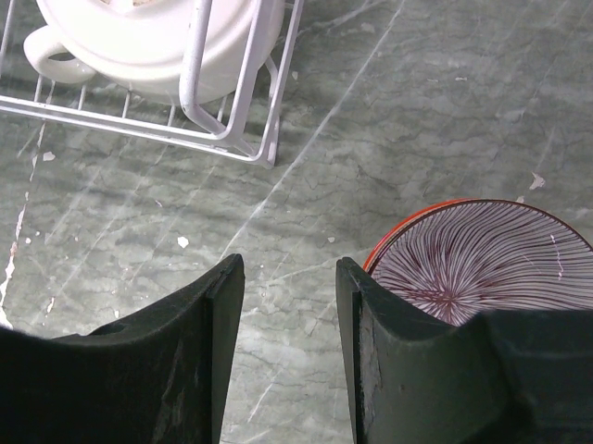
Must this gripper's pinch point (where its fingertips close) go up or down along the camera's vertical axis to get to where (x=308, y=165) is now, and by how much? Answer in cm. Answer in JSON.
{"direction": "up", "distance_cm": 5.2}

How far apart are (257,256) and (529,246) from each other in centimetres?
15.3

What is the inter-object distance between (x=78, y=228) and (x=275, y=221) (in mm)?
137

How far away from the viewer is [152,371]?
6.3cm

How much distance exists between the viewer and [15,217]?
0.823ft

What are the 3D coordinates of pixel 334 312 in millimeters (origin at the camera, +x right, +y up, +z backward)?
(20, -59, -233)

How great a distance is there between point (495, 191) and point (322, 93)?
0.406 feet

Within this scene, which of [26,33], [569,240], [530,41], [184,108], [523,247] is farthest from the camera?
[26,33]

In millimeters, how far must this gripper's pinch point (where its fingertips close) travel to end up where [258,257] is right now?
91

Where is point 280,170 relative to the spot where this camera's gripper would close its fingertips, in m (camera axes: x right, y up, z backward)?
(-0.012, 0.048, -0.086)

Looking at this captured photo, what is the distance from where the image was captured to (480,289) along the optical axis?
0.642ft

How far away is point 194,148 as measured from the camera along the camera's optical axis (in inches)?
8.77

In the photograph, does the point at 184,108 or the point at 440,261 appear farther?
the point at 440,261

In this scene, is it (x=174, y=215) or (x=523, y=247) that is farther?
(x=174, y=215)

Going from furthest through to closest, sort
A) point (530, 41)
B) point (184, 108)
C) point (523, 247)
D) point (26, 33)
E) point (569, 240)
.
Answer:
1. point (26, 33)
2. point (530, 41)
3. point (523, 247)
4. point (569, 240)
5. point (184, 108)

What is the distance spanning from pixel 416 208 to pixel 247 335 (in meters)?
0.136

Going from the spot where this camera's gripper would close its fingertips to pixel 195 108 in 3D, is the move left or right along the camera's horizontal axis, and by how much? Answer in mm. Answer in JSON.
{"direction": "left", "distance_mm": 27}

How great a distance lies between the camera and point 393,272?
184mm

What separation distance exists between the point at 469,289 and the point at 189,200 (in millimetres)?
178

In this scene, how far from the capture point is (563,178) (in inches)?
8.70

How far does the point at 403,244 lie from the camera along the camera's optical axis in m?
0.172

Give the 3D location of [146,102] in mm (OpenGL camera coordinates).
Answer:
(-105, 78, -242)

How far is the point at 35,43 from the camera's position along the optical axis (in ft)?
0.533

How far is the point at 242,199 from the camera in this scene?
23.7cm

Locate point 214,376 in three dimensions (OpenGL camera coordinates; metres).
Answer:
(-0.026, -0.046, -0.105)

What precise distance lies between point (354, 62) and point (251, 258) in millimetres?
142

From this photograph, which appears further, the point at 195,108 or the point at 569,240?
the point at 569,240
